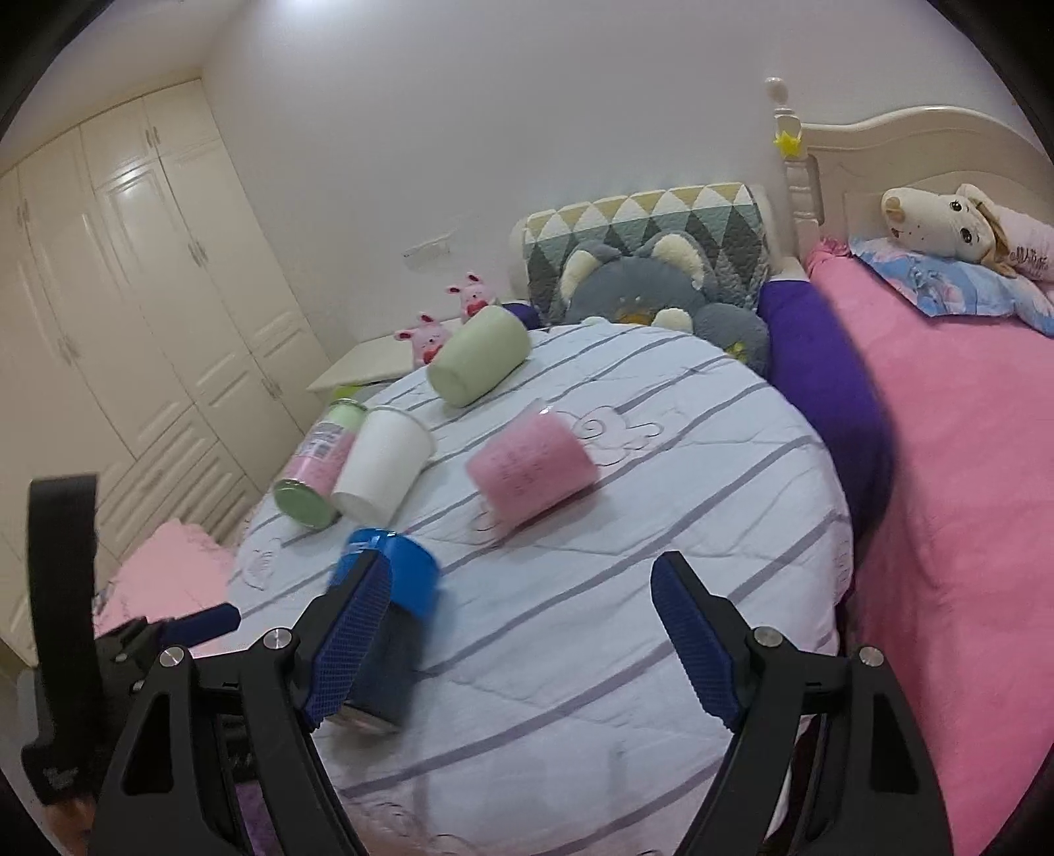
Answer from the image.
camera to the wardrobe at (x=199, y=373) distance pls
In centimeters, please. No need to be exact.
141 centimeters from the camera.
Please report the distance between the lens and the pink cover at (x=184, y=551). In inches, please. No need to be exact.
The pink cover at (x=184, y=551) sits about 33 inches away.
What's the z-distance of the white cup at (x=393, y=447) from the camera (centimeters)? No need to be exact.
32 centimeters.
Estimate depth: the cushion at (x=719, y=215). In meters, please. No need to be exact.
I'd say 0.79 meters.
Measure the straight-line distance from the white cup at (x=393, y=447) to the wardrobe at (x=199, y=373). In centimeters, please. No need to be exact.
179 centimeters or so.
